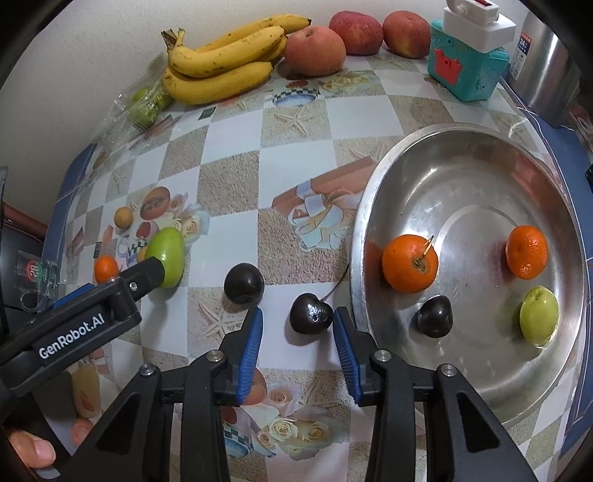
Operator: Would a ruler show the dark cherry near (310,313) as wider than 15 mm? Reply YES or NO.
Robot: YES
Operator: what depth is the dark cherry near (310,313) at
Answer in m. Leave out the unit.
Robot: 0.135
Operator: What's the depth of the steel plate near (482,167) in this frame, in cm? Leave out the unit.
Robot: 13.6
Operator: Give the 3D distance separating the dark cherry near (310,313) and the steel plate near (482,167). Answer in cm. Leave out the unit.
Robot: 18.9
